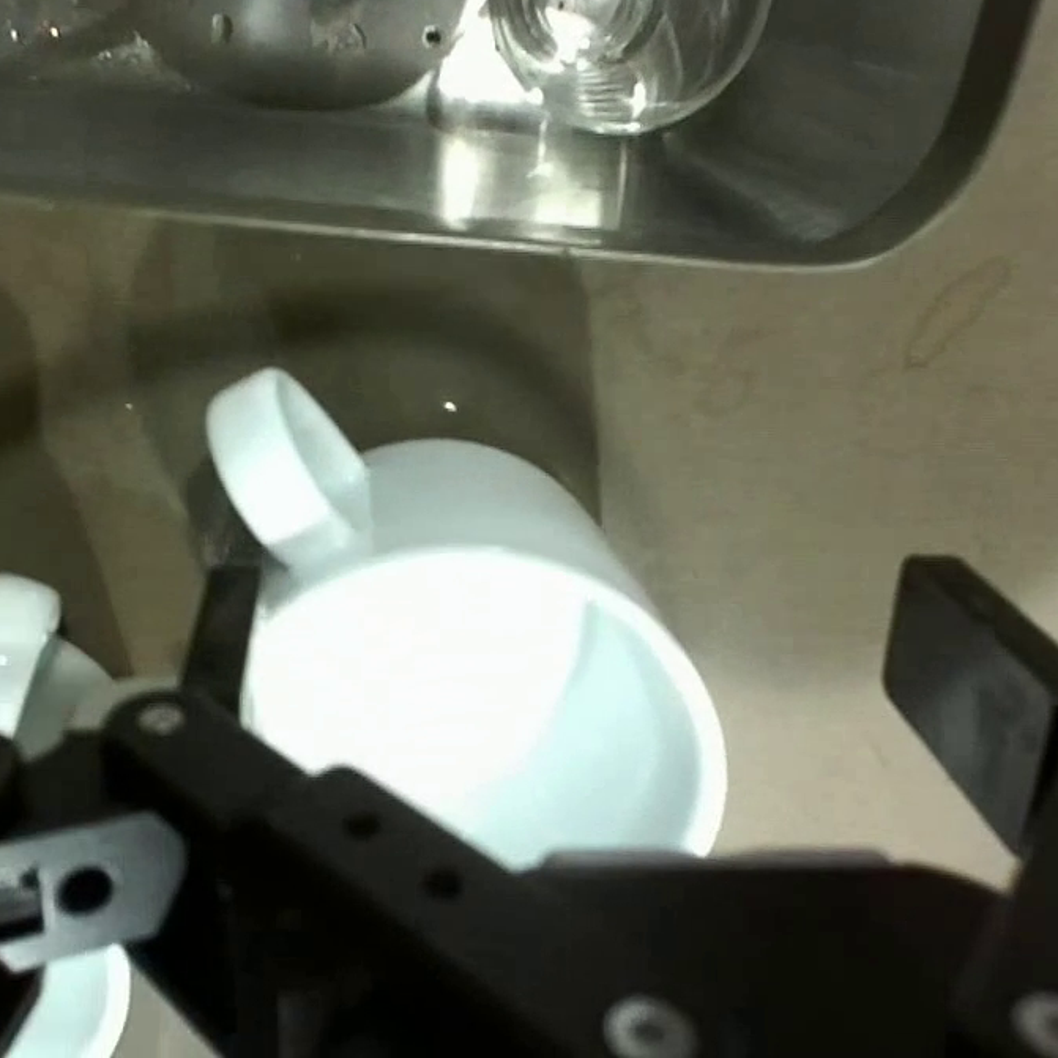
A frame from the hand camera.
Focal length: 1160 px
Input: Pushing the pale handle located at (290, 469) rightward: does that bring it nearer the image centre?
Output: Yes.
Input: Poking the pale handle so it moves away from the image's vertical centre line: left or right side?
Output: Right.
